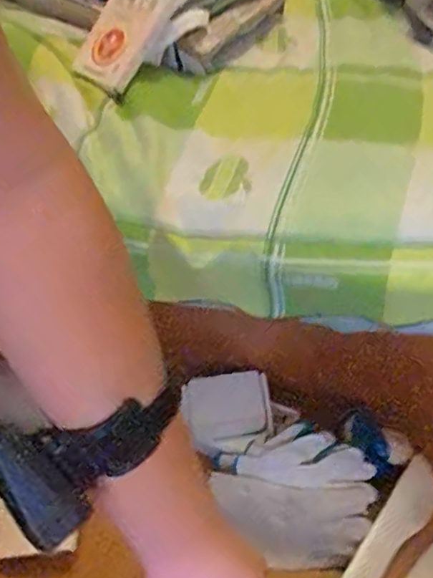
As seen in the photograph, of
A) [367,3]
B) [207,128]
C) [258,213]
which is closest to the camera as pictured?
[258,213]

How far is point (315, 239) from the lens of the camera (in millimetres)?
647

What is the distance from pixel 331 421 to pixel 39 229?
634 millimetres

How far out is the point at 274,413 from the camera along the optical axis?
0.850 metres

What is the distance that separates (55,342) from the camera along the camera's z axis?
1.087 ft

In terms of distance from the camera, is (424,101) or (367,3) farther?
(367,3)

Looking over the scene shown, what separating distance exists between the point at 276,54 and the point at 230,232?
1.082 ft

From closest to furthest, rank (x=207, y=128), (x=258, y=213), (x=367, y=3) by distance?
(x=258, y=213) < (x=207, y=128) < (x=367, y=3)

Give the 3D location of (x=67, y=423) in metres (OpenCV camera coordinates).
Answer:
(-0.082, 0.076, 0.344)

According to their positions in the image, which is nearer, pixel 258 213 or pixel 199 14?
pixel 258 213

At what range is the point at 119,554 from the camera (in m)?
0.845

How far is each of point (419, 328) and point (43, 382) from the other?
0.474m

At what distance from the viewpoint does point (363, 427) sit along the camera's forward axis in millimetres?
825

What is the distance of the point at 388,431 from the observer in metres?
0.807

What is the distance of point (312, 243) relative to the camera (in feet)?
2.110

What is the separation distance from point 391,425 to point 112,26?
2.265ft

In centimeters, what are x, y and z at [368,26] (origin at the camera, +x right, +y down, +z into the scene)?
(24.3, -41.8, 85.3)

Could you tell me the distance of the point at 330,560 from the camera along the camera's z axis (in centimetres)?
77.8

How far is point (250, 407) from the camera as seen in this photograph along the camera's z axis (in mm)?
857

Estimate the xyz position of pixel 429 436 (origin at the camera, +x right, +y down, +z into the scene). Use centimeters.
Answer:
(30.3, 20.9, 77.5)

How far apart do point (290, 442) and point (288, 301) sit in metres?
0.230

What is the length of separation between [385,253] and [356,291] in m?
0.058

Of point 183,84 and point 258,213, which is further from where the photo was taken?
point 183,84
